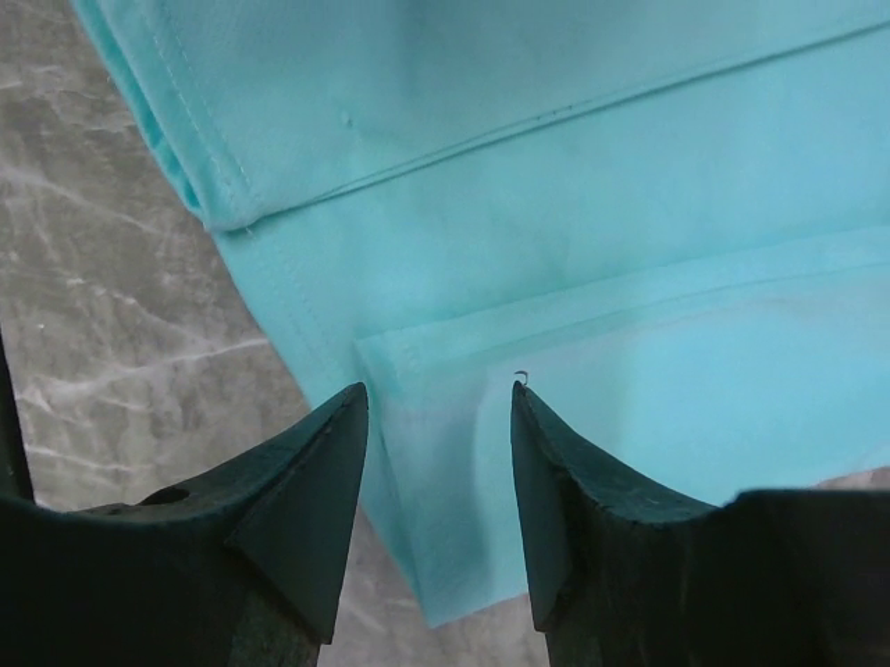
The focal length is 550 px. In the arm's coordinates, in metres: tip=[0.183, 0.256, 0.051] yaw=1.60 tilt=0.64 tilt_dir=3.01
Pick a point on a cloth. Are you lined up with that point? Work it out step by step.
Cloth: pixel (622, 202)
Where the gripper would land if lowered straight down: (427, 355)
Gap right in the picture ≈ 0.066 m
Gap up in the picture ≈ 0.051 m
Picture right, in the arm's axes = (cos(yaw), sin(yaw)) = (cos(1.60), sin(1.60)) = (-0.029, 1.000)
Picture up, in the arm's axes = (-sin(yaw), cos(yaw)) = (-1.000, -0.029)
Move = gap right × picture right + gap up × picture up = 0.066 × (-0.029, 1.000) + 0.051 × (-1.000, -0.029) = (-0.053, 0.065) m
Target = tip + move = (0.183, 0.256) + (-0.053, 0.065) = (0.130, 0.321) m
Distance to move = √((-0.053)² + 0.065²) = 0.084 m
Lined up (within 0.02 m)? 0.084 ≥ 0.02, so no
